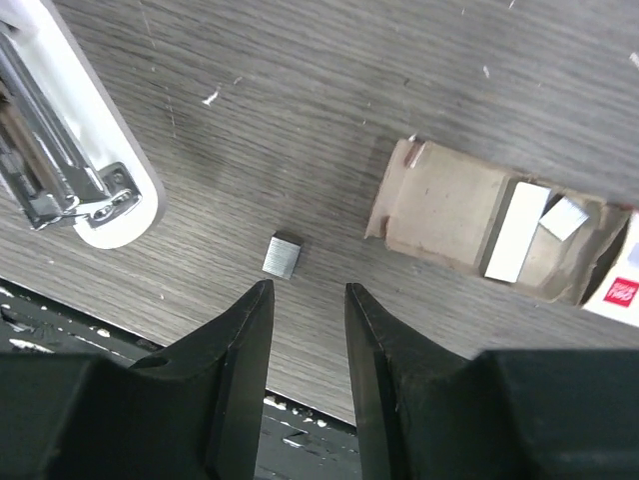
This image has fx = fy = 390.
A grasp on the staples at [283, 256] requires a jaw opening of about 1.2 cm.
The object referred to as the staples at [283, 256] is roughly 1.8 cm long.
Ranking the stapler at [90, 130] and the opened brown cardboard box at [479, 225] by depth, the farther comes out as the opened brown cardboard box.
